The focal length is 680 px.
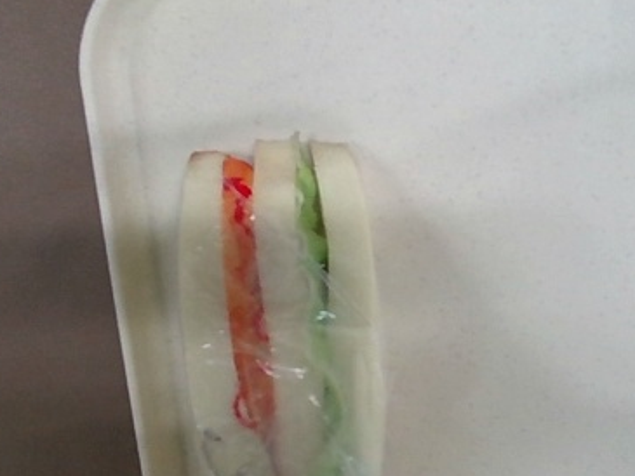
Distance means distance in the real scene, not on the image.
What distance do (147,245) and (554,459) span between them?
146 mm

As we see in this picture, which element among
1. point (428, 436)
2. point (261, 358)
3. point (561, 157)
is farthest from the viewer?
point (428, 436)

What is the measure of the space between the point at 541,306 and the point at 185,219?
0.359ft

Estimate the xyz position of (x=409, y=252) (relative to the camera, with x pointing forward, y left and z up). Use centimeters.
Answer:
(20.3, -2.8, -0.5)

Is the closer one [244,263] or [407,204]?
[244,263]

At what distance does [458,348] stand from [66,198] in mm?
133

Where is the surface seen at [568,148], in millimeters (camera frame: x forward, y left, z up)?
(192, -70, 25)

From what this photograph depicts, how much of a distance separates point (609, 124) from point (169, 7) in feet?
0.423

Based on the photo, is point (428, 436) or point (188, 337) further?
point (428, 436)

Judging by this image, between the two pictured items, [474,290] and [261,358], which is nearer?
[261,358]

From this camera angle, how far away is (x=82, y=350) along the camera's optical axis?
0.229 metres

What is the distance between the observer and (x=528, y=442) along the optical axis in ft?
0.685

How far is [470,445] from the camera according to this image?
21.2 centimetres

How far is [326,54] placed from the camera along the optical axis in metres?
0.197

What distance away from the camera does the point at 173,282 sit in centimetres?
21.3

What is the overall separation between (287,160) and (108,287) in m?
0.094

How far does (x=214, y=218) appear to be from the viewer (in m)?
0.153

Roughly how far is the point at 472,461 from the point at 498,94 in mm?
114

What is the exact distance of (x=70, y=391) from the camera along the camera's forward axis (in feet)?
0.761

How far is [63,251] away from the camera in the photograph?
22.3 cm

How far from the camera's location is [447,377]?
209mm

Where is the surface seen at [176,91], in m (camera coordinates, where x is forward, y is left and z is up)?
(0.205, 0.042, 0.043)

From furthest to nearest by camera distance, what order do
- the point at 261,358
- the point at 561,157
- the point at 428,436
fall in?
the point at 428,436
the point at 561,157
the point at 261,358
